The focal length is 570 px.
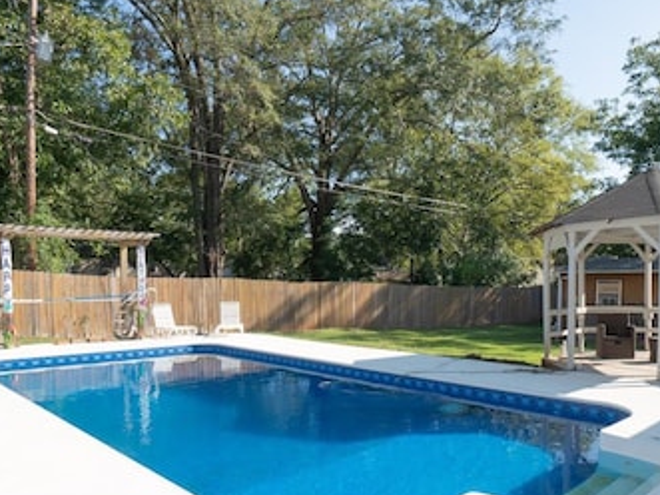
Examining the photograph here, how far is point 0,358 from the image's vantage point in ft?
34.1

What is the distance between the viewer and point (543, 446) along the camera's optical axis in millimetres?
5708

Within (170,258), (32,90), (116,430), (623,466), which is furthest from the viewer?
(170,258)

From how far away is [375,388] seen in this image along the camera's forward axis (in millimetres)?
8934

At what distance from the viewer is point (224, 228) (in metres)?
21.6

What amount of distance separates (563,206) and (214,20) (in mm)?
14931

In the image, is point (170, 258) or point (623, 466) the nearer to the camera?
point (623, 466)

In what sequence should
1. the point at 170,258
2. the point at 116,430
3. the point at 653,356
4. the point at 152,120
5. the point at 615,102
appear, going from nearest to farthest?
the point at 116,430 → the point at 653,356 → the point at 152,120 → the point at 615,102 → the point at 170,258

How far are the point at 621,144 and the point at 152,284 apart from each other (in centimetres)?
1631

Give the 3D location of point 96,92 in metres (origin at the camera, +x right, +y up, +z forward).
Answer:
(-6.31, 4.12, 16.91)

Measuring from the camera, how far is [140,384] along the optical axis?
9.70m

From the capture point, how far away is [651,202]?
750cm

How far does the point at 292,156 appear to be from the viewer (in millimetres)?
22018

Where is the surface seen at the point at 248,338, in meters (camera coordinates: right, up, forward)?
(-2.03, -2.38, 14.62)

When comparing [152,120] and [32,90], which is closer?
[32,90]

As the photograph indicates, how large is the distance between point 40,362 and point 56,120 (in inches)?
296

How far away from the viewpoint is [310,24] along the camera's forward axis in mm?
19969

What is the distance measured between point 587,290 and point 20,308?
1499cm

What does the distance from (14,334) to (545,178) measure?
61.8 feet

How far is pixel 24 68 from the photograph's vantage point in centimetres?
1571

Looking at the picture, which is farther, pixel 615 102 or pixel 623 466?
pixel 615 102

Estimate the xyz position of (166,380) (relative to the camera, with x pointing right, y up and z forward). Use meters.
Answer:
(-2.81, -2.35, 10.01)

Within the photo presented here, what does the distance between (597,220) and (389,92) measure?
1405 centimetres
